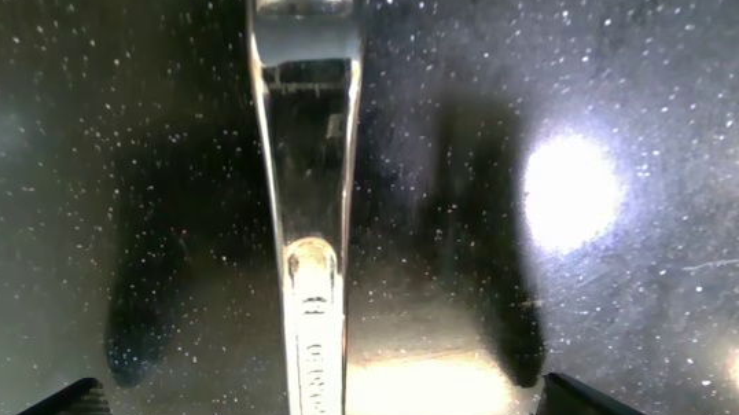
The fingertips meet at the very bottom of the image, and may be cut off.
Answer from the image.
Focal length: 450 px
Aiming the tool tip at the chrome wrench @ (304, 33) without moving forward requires 0.2 cm to the left and 7.3 cm up.
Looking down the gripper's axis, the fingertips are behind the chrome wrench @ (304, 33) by 0.6 cm.
